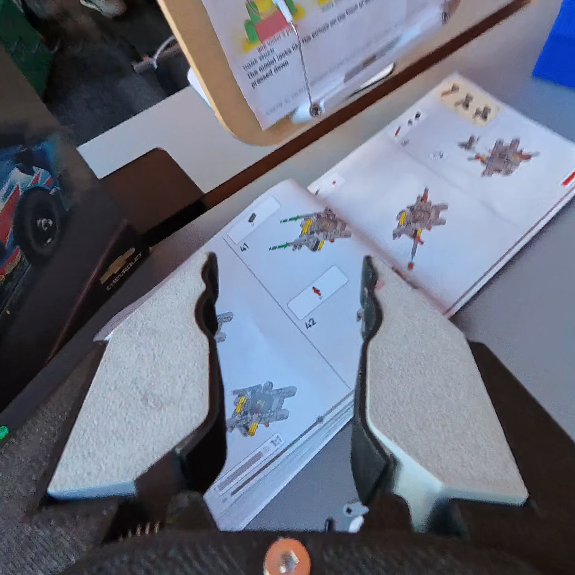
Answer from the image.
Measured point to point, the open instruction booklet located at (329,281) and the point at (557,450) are 270 mm apart.
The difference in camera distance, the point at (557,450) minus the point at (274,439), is -236 mm.
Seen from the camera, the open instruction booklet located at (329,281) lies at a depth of 334 mm.
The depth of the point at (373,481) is 72 mm.
